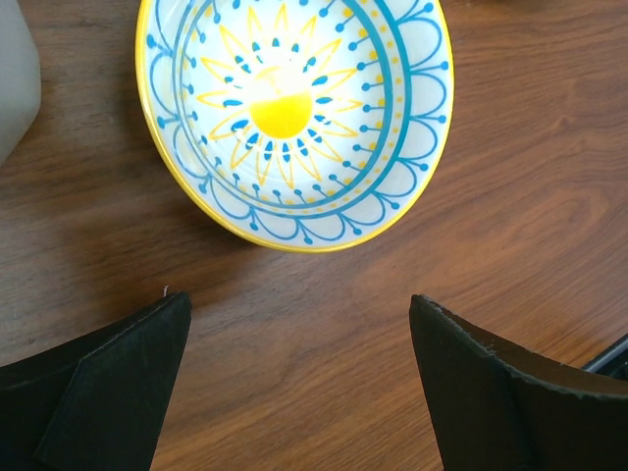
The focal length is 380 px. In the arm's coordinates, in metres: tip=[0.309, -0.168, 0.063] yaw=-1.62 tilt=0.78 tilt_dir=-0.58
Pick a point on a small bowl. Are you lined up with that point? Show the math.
Small bowl: at (297, 113)
Going straight down, the gripper lands at: (255, 269)
Offset right in the image: about 0.017 m
Offset up in the image: about 0.076 m
Image right, in the arm's axes = (cos(yaw), sin(yaw)) = (cos(-1.62), sin(-1.62)) = (-0.049, -0.999)
Image up, in the arm's axes = (-sin(yaw), cos(yaw)) = (0.999, -0.049)
Move = offset right * image right + offset up * image up = 0.017 * (-0.049, -0.999) + 0.076 * (0.999, -0.049) = (0.075, -0.021) m
New position = tip + move = (0.309, -0.168) + (0.075, -0.021) = (0.384, -0.189) m
Length of the move = sqrt(0.075^2 + (-0.021)^2) = 0.078 m
Lined up (within 0.02 m)? 0.078 >= 0.02, so no
